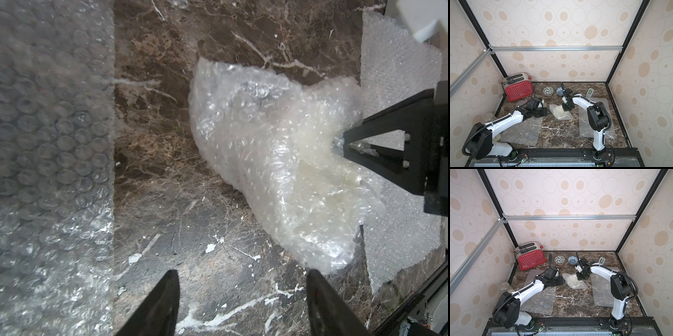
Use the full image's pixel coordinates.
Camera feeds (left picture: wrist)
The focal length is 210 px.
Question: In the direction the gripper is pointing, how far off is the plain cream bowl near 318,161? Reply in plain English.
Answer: The fingertips would come level with the plain cream bowl near 318,161 after a forward move of 97 mm.

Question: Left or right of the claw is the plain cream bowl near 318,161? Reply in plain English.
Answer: To line up with the plain cream bowl near 318,161, the gripper must shift right.

